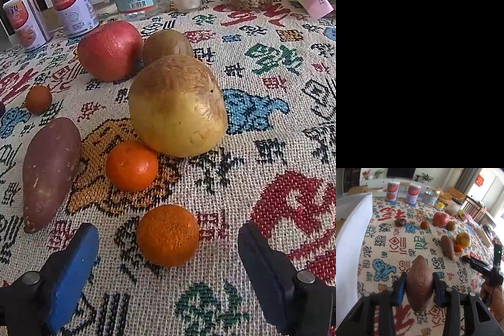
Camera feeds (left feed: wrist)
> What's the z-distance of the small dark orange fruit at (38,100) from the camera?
23.2 cm.
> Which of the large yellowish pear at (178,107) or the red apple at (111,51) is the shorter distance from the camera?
The large yellowish pear.
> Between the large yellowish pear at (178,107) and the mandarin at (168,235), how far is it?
6.3 cm.
